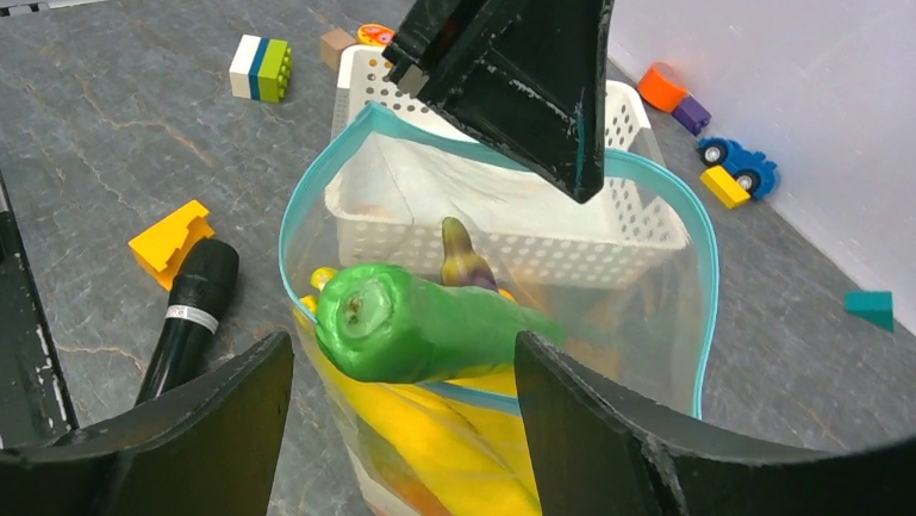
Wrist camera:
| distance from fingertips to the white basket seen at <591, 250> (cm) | 30 |
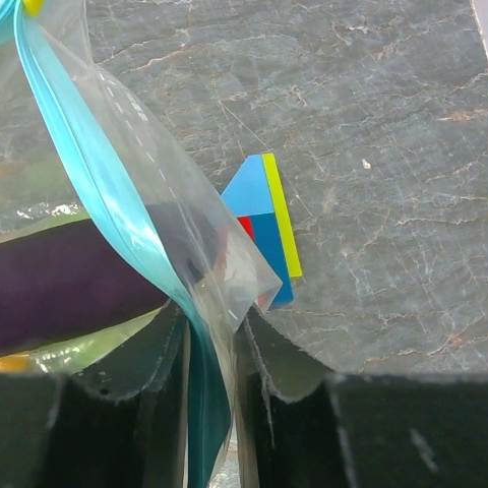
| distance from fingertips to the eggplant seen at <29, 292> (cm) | 9 |
